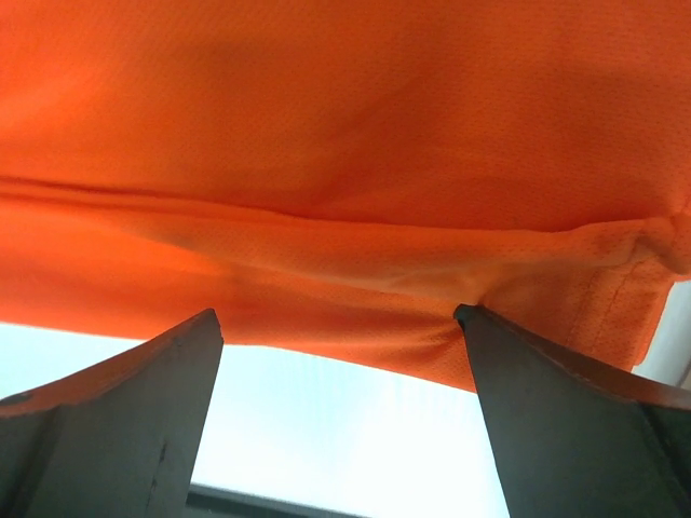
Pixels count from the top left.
The spot at pixel <502, 300> or the spot at pixel <85, 463>: which one is farther away from the camera?
The spot at pixel <502, 300>
Going by depth from the camera, is the spot at pixel <531, 385> the nearer one relative to the spot at pixel <361, 113>? Write 1 for yes and 0 for no.
1
From this vantage point, how far off is the spot at pixel <299, 501>?
27.9 cm
How far away does the spot at pixel <637, 242> sit from the point where this was shot?
11.4 cm
What distance separates the spot at pixel <83, 244> from the camera?
16.1 cm
